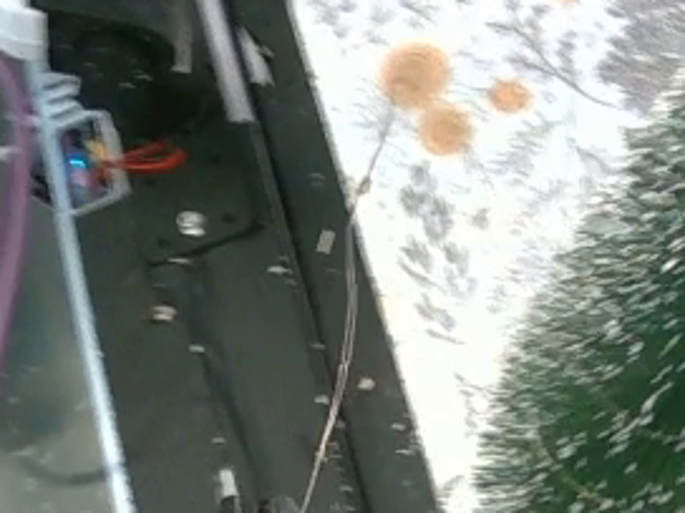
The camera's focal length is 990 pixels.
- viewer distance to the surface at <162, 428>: 53.7 centimeters
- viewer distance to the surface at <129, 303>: 56.6 centimeters
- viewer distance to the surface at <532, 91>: 56.5 centimeters
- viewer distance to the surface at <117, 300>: 56.8 centimeters
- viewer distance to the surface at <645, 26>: 56.5 centimeters
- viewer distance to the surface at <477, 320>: 52.7 centimeters
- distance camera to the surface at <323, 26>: 60.7 centimeters
